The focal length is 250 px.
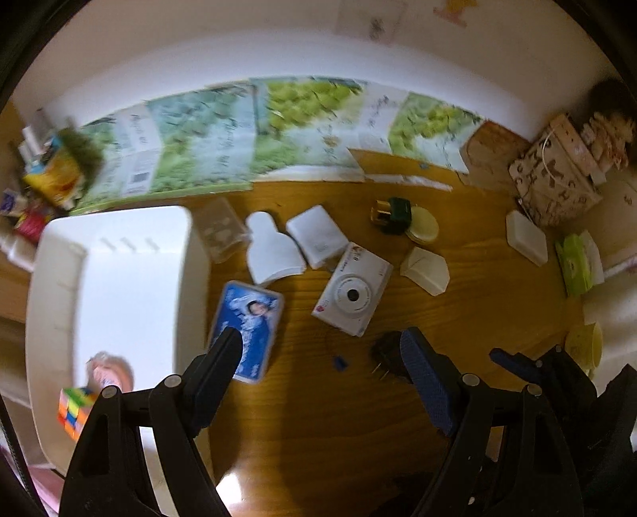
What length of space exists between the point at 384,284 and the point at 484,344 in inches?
7.01

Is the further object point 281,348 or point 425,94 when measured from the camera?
point 425,94

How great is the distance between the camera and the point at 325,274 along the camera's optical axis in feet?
0.879

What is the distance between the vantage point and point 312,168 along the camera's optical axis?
311 mm

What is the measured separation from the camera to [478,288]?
0.290m

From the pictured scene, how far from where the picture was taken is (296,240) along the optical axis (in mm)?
256

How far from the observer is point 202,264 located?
220 mm

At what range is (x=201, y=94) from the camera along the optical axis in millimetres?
231

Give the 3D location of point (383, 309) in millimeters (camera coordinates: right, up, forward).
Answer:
(72, -48, 263)

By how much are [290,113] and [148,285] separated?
0.294 metres

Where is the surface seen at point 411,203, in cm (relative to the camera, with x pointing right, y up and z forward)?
(12.9, 8.8, 31.7)

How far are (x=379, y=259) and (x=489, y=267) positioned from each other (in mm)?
196

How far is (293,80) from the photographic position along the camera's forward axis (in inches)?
9.53

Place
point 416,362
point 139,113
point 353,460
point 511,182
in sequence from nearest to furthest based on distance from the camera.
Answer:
point 416,362 → point 353,460 → point 139,113 → point 511,182

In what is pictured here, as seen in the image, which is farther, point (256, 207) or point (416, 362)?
point (256, 207)

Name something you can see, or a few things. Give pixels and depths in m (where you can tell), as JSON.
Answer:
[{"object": "white bin", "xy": [119, 278], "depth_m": 0.229}, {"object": "patterned bag", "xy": [557, 179]}, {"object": "black plug adapter", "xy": [387, 351], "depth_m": 0.225}, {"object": "colour cube", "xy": [74, 411]}, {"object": "blue box", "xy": [249, 330], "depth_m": 0.207}, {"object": "clear case", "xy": [219, 230]}]

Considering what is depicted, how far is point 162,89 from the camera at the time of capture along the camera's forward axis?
0.204 metres

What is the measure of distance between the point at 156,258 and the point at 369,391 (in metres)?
0.286
